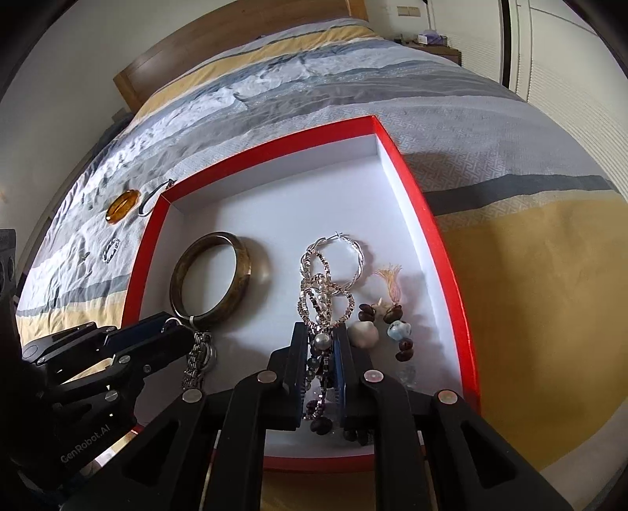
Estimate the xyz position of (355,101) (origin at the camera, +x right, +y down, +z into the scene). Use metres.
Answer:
(0.045, -0.210, 0.252)

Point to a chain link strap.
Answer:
[198,360]

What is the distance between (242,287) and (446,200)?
0.151 meters

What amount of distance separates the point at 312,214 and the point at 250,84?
60.4 centimetres

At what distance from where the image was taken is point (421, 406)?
0.210 ft

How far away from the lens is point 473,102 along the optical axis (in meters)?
0.215

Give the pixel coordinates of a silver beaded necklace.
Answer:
(320, 291)

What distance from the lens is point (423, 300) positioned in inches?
4.73

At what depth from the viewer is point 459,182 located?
0.499ft

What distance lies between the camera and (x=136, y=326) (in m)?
0.115

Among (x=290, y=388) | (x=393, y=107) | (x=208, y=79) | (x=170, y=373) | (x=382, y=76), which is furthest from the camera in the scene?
(x=208, y=79)

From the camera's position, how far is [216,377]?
0.128 metres

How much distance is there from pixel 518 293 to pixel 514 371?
4.4 cm

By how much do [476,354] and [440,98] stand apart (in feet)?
1.003

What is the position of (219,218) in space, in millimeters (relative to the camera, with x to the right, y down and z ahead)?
(-87, -43, 196)

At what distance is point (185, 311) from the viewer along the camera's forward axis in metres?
0.155

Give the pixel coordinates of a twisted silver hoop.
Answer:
[345,256]

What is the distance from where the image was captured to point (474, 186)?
0.146 metres

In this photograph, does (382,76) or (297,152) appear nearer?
(297,152)

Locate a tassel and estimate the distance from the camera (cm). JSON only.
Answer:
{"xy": [392, 284], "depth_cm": 13.1}

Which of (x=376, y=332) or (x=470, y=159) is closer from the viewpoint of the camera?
(x=376, y=332)
